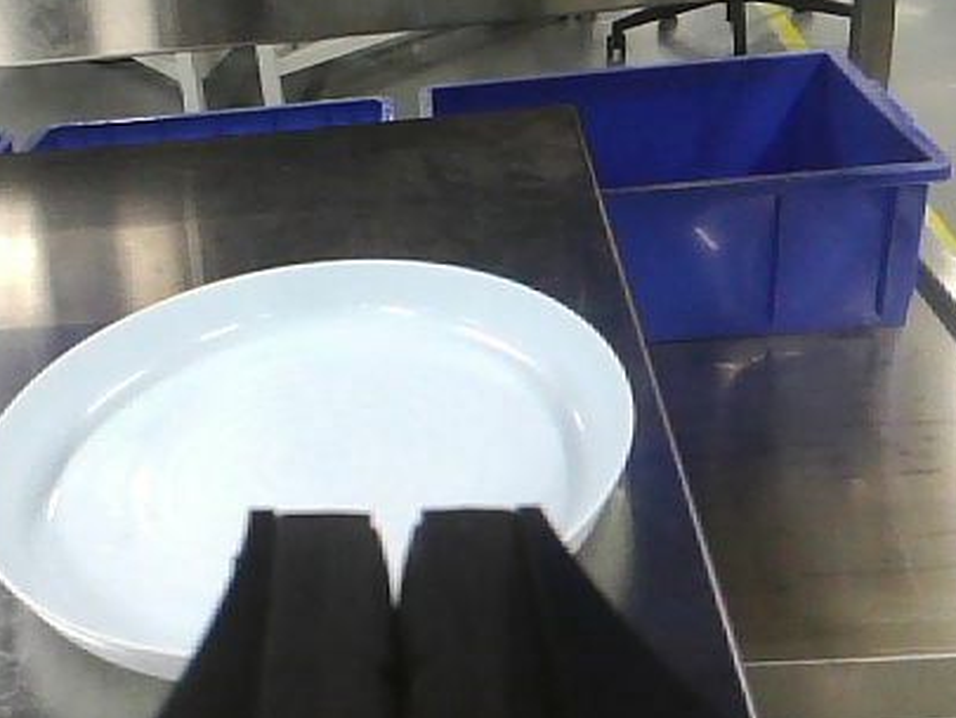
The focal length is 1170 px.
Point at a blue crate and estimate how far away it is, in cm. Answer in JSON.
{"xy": [763, 183], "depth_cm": 104.8}
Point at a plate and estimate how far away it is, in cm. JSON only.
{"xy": [393, 390], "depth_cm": 36.8}
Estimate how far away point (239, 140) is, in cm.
60.3
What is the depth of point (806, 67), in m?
1.157
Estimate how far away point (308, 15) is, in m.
0.562
